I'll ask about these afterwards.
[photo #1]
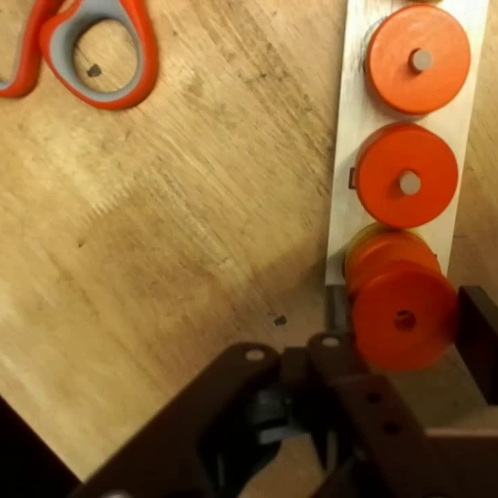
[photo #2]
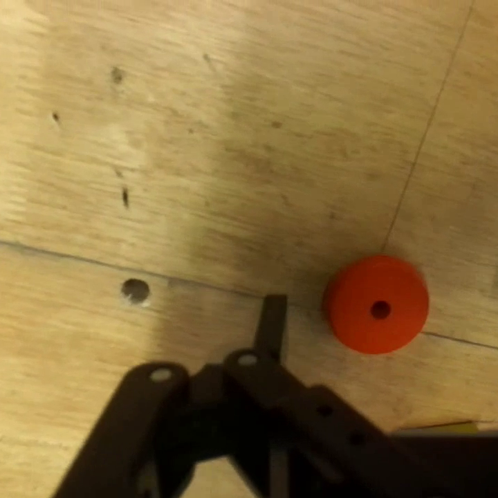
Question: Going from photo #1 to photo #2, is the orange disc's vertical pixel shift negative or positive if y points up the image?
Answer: negative

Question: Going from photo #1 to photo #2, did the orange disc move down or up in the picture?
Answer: down

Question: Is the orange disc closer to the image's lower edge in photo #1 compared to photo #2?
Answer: no

